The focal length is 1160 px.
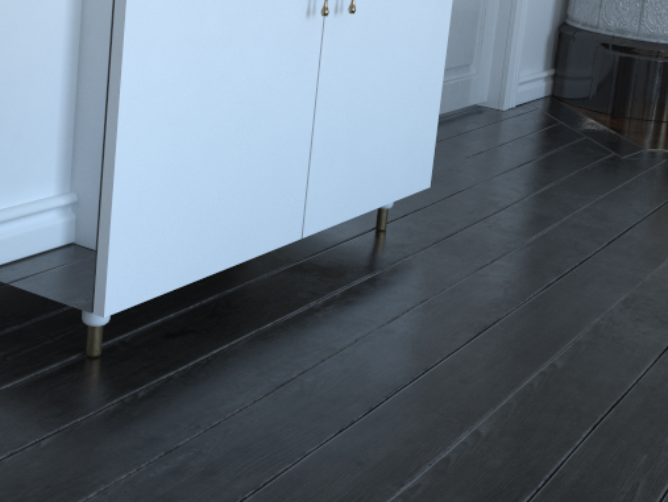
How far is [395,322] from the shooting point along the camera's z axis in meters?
2.48

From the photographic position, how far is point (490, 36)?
4.63 metres

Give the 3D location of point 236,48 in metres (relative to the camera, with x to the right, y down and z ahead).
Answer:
(-0.18, -0.38, 2.18)

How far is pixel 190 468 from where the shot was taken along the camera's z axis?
6.13ft

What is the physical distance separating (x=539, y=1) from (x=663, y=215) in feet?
5.61

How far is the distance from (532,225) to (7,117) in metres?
1.60

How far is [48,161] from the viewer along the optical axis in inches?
81.2

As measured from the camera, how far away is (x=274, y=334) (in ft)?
7.78

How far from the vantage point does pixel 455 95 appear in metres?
4.48

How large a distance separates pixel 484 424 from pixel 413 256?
864 millimetres

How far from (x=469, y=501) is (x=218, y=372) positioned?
0.57 m

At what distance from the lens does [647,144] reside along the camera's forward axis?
14.3 feet

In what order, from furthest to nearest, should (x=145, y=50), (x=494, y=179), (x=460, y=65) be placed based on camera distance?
(x=460, y=65)
(x=494, y=179)
(x=145, y=50)

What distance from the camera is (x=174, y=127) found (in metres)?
2.09

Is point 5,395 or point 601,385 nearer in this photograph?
point 5,395

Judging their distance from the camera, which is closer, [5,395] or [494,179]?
[5,395]

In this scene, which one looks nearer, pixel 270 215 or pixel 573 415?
pixel 573 415

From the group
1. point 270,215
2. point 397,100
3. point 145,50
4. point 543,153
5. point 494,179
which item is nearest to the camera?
point 145,50

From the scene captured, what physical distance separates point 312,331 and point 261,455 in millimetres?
507

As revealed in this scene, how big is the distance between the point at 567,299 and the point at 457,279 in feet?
0.85

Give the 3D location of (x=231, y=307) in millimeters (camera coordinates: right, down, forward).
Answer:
(-209, 113, 2481)

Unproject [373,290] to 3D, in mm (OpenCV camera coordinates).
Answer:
(90, 86, 2640)

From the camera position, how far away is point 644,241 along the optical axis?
3.17m
